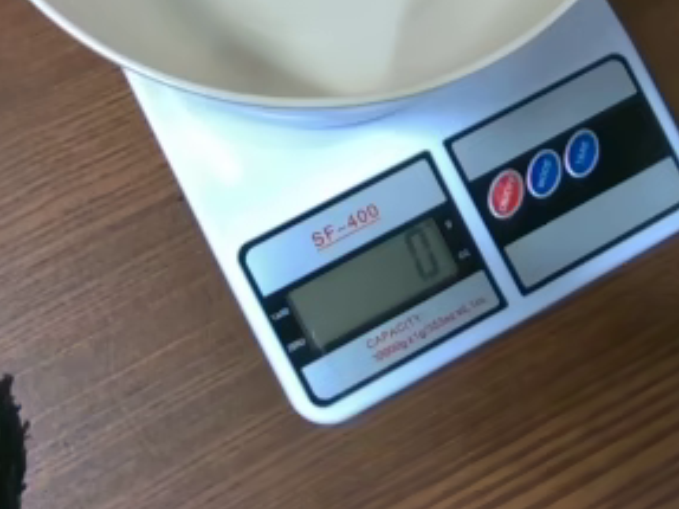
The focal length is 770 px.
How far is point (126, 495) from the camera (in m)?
0.24
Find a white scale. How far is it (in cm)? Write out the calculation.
Position in the image: (408, 226)
Endpoints: (218, 258), (630, 45)
Size in the image = sqrt((630 - 218)^2 + (258 - 45)^2) = 464 px
True size ≈ 15.0 cm
Distance = focal length * true size / size in the image = 770 * 15.0 / 464 = 24.9 cm
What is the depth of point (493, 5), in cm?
22.7
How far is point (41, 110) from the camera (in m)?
0.26
